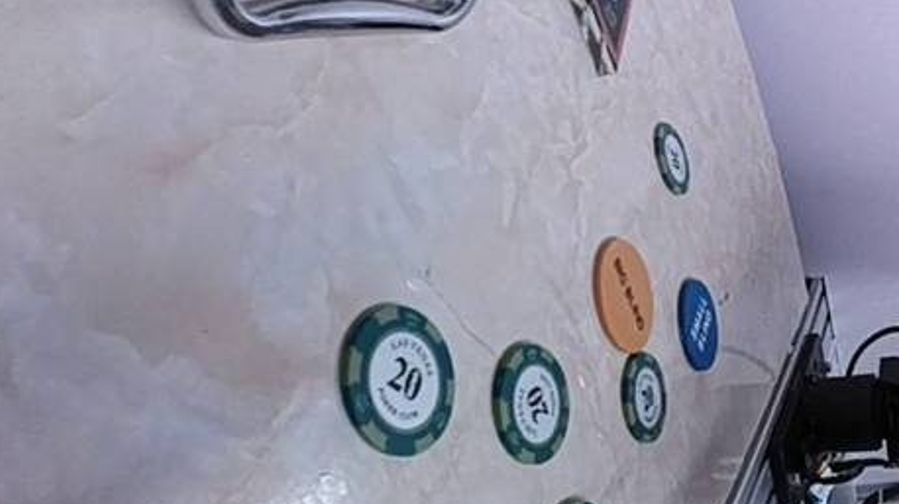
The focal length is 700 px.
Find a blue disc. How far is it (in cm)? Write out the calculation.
Position in the image: (699, 314)
Opposite edges: (698, 281), (698, 369)
Span in pixels = 369 − 281 = 88 px
Actual span ≈ 4.8 cm
Distance = focal length × actual span / span in pixels = 700 × 4.8 / 88 = 38.2 cm
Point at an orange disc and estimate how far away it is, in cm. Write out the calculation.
Position in the image: (621, 285)
Opposite edges: (615, 237), (632, 354)
Span in pixels = √((632 − 615)² + (354 − 237)²) = 118 px
Actual span ≈ 5.0 cm
Distance = focal length × actual span / span in pixels = 700 × 5.0 / 118 = 29.7 cm
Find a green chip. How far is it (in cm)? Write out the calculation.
Position in the image: (397, 387)
Opposite edges: (397, 304), (397, 455)
Span in pixels = 455 − 304 = 151 px
Actual span ≈ 4.0 cm
Distance = focal length × actual span / span in pixels = 700 × 4.0 / 151 = 18.5 cm
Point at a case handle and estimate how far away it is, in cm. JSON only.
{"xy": [311, 10], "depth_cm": 15.5}
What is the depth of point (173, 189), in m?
0.13
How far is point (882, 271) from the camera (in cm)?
65.4
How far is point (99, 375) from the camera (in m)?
0.12
